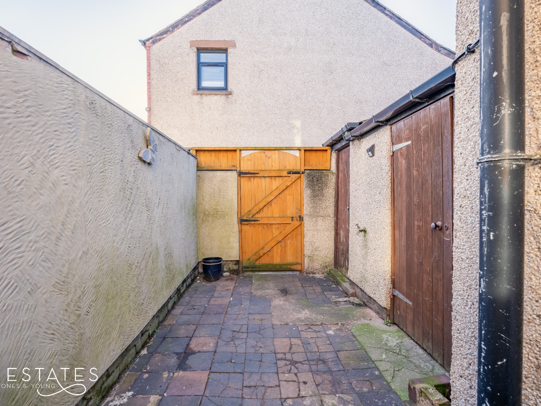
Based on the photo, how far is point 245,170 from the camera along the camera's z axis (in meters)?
5.75

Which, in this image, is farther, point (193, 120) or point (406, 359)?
point (193, 120)

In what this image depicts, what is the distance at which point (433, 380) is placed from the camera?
1993 millimetres

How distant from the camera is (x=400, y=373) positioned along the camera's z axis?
95.8 inches

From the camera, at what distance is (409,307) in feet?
9.85

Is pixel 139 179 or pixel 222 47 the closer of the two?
pixel 139 179

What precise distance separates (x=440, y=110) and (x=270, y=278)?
13.5ft

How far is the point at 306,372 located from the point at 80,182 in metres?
2.42

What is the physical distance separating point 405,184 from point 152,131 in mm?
2945

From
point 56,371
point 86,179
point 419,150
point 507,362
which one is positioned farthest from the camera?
point 419,150

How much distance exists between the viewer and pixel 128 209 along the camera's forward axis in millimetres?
2562

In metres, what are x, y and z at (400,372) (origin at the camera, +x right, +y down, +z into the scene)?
(1.15, 1.51, 2.45)

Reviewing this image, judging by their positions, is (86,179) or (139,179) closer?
(86,179)

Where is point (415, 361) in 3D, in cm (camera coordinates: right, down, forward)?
(136, 149, 257)

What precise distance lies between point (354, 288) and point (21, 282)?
415cm

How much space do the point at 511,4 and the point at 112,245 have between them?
282cm

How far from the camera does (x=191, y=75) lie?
6.19 m

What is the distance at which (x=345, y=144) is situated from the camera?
5.02 m

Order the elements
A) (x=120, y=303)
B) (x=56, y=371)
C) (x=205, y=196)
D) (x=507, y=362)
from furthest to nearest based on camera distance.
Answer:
(x=205, y=196) → (x=120, y=303) → (x=56, y=371) → (x=507, y=362)

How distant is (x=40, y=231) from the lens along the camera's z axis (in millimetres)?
1474

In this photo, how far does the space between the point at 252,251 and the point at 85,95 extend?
439 cm

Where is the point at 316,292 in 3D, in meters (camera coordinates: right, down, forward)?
(0.77, 1.52, 4.63)

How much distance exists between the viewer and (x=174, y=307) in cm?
393
